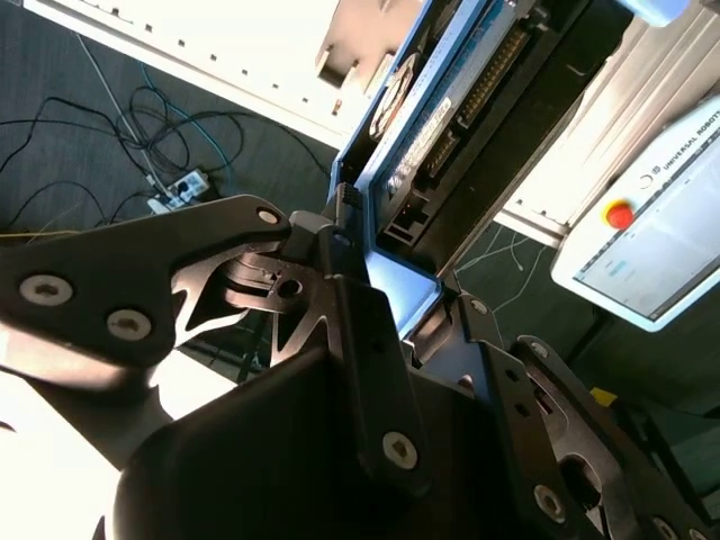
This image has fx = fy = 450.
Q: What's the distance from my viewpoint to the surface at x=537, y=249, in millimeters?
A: 1598 mm or so.
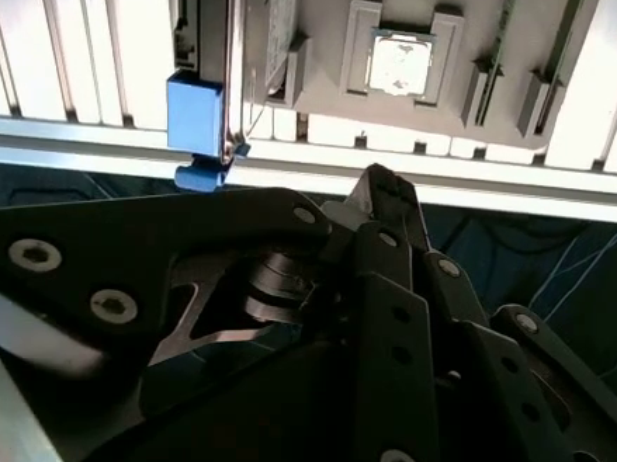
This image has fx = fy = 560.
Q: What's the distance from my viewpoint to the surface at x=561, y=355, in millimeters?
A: 107 mm or so.
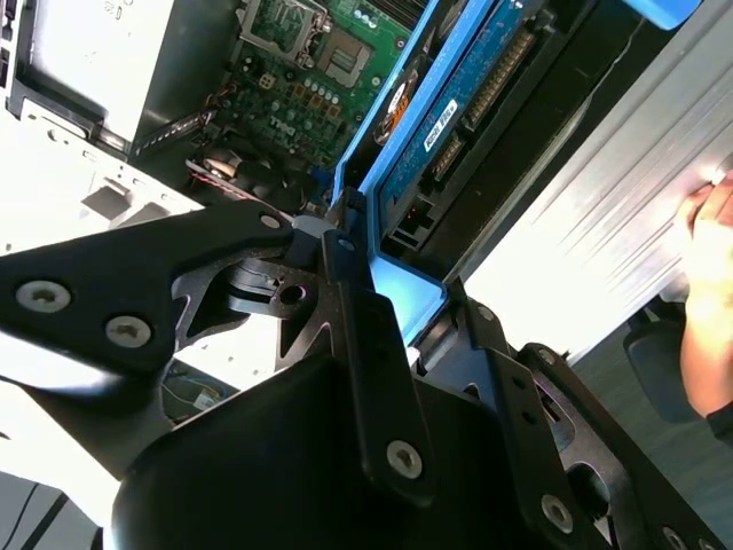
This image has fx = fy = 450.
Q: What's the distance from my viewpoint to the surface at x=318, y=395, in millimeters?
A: 77 mm or so.
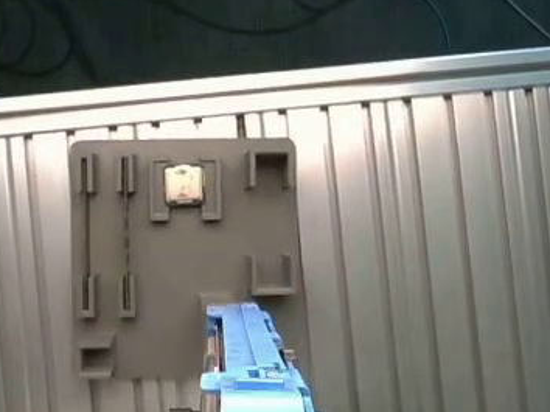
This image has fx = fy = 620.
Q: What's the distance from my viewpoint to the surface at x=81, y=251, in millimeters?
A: 542 mm or so.
